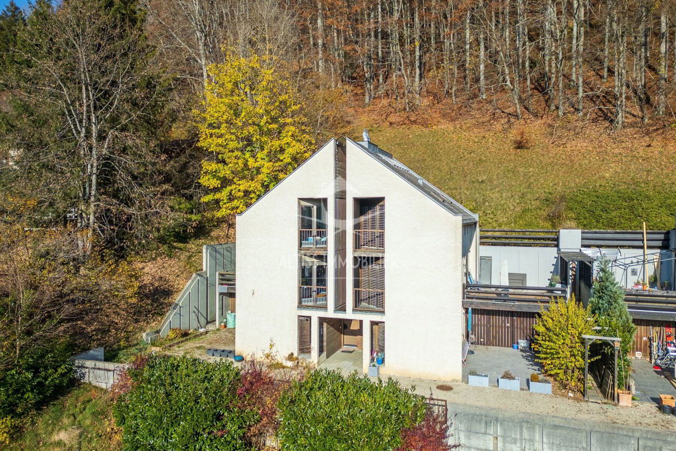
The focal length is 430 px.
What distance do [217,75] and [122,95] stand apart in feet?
17.5

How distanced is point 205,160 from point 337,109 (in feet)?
44.5

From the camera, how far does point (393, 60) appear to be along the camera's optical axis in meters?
41.6

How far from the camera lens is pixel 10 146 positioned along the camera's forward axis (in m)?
20.7

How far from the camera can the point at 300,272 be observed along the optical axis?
16410 millimetres

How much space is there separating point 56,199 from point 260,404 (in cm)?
1505

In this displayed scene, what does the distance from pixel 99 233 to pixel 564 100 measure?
34.4 metres

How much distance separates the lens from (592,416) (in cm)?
1175

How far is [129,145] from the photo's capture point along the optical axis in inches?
847

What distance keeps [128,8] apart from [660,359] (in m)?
32.1

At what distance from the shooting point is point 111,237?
75.7 ft

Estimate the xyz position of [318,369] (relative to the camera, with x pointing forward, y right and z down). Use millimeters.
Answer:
(14419, -658, 4897)

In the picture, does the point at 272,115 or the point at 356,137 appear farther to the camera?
the point at 356,137

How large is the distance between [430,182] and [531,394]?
2057cm

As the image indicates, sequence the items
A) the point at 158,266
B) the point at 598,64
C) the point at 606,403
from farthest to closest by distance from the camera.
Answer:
the point at 598,64 → the point at 158,266 → the point at 606,403

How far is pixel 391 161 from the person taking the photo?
20.2 m

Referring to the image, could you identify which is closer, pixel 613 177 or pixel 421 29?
pixel 613 177

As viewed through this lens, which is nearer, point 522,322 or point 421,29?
point 522,322

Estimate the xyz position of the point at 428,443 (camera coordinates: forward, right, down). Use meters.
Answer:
(10.38, 2.21, 5.32)

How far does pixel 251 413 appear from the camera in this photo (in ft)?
39.9

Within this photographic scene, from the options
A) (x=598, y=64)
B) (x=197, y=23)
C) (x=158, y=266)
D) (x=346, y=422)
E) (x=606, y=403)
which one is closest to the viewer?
(x=346, y=422)

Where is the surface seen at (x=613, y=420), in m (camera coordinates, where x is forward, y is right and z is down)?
(11.44, 7.41, 5.24)

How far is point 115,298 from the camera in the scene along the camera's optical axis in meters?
19.5
